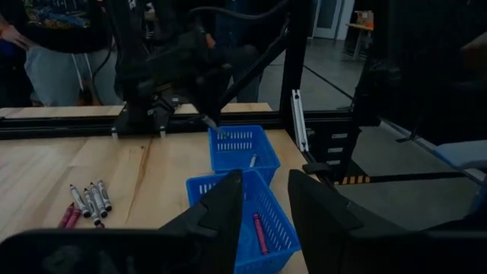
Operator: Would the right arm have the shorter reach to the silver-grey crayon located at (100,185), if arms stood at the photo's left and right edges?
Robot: no
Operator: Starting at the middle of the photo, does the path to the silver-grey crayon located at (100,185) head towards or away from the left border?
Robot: towards
